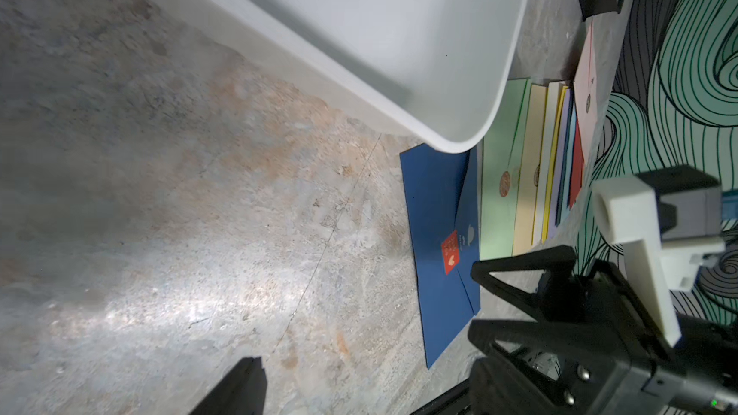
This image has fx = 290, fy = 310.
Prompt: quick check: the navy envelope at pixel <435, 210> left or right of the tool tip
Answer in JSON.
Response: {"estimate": "right"}

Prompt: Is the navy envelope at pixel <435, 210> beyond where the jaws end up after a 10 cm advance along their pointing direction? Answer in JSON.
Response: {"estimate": true}

